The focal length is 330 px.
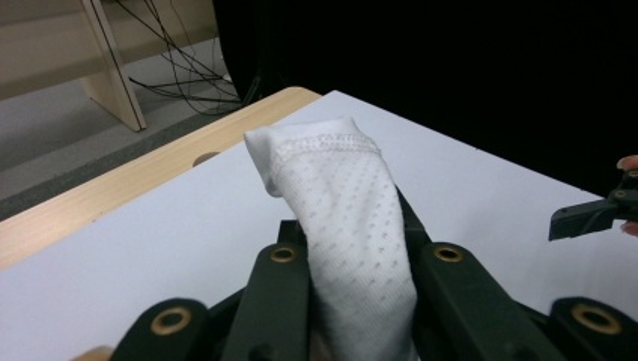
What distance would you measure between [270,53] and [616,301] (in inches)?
52.01

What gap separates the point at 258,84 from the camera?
4.774 feet

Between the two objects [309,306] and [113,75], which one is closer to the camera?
[309,306]

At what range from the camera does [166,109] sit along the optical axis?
1.850 metres

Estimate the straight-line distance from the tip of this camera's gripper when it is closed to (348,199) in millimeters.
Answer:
35

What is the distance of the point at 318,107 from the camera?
1.742ft

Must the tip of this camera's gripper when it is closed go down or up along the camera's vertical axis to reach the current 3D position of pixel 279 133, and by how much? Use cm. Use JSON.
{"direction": "up", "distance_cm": 2.1}

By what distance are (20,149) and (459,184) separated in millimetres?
1972

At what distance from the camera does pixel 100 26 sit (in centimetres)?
130.6

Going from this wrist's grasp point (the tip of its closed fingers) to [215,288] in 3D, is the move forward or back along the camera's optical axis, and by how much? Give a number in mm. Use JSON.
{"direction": "forward", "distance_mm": 178}

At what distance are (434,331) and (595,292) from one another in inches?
12.69

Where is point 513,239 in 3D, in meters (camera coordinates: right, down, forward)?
(0.204, 0.061, 0.339)

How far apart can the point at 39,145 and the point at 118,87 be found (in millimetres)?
508

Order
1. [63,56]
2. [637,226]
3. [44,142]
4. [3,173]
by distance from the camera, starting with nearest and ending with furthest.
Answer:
[637,226]
[63,56]
[3,173]
[44,142]

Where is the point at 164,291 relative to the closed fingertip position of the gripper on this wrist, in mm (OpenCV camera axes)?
(-146, 90, 174)

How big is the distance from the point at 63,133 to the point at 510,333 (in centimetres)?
210.5

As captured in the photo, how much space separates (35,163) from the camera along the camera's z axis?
147.5 cm

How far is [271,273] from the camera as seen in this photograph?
0.069 metres

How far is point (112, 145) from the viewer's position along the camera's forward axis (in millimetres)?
1587

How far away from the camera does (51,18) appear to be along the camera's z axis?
1207 mm

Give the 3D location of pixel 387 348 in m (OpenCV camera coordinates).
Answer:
(0.015, 0.036, 0.069)

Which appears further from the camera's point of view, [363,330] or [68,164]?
[68,164]

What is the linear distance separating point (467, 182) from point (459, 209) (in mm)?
52

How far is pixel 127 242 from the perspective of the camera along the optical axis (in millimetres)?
324

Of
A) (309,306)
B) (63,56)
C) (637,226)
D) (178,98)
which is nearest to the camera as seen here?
(309,306)

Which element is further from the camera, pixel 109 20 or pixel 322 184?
pixel 109 20

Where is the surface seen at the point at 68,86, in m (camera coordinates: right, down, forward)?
(-1.565, -0.592, 2.024)
